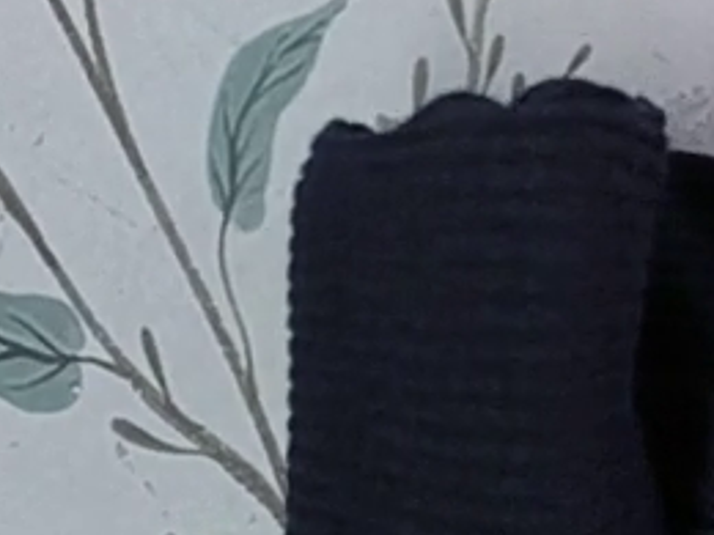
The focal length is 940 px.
Prompt: What's the range from the camera to point column 185, row 262 in cm? Reply in plain English.
Response: Around 10.6 cm.

Prompt: What's the range from the camera to point column 234, row 146 in cm? Reply in plain English.
Response: Around 10.4 cm.

Prompt: What's the range from the camera to point column 589, row 58 in cm? Reply in plain English.
Response: Around 9.3 cm.

Prompt: What's the range from the camera to point column 643, row 179 in cm? Reply in plain English.
Response: Around 7.3 cm.

Prompt: What's the range from the camera to point column 457, row 56 in cm? Reply in plain English.
Response: Around 9.7 cm.

Prompt: What's the range from the camera to point column 432, row 363 in cm? Reply in plain English.
Response: Around 7.1 cm.

